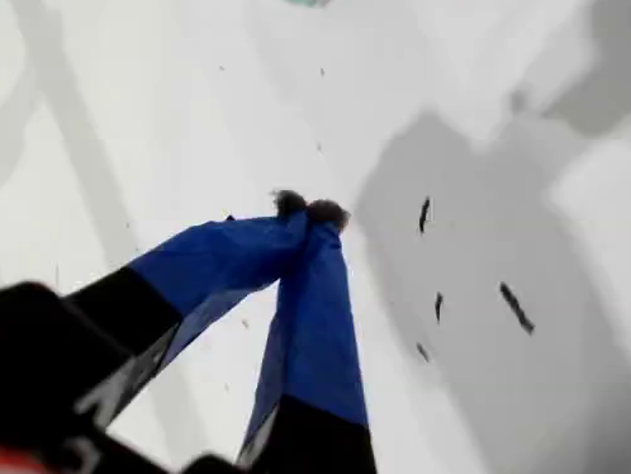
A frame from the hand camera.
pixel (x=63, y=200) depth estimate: 36 cm.
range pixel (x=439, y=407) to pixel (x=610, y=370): 6 cm.
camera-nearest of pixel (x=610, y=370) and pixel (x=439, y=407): Pixel (x=610, y=370).
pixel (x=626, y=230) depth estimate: 20 cm.
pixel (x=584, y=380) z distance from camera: 21 cm.
